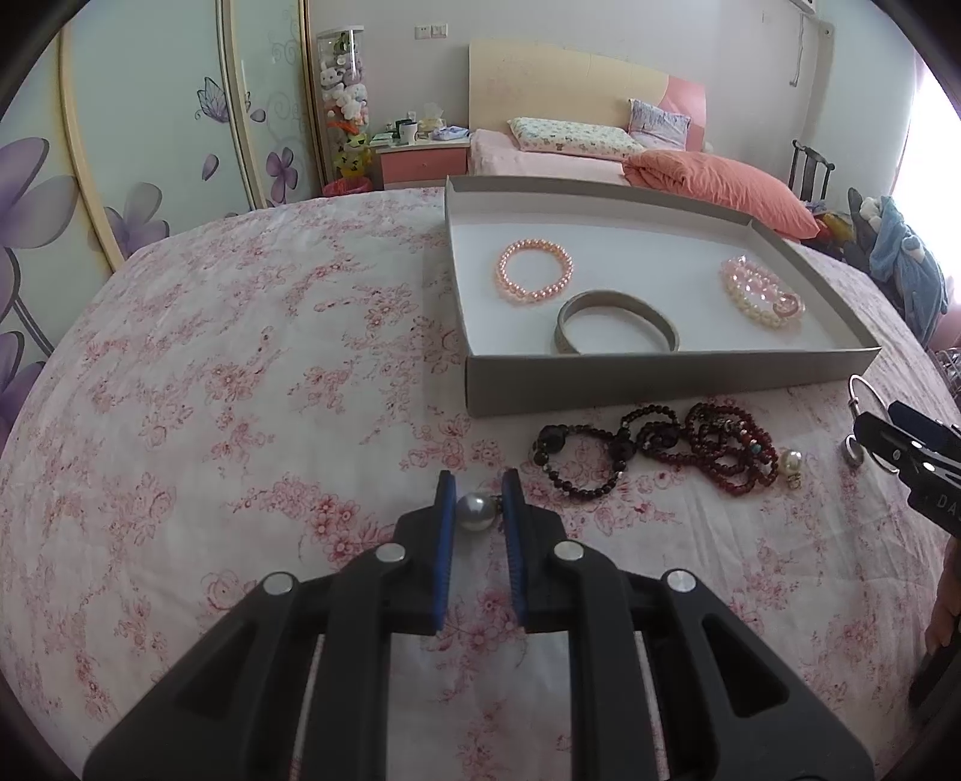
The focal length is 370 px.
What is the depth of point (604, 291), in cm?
19.6
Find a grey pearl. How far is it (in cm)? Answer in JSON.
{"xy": [475, 510], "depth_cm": 12.1}
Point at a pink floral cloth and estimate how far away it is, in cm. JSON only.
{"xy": [255, 397], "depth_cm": 15.7}
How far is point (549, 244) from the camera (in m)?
0.239
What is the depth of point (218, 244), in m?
0.275
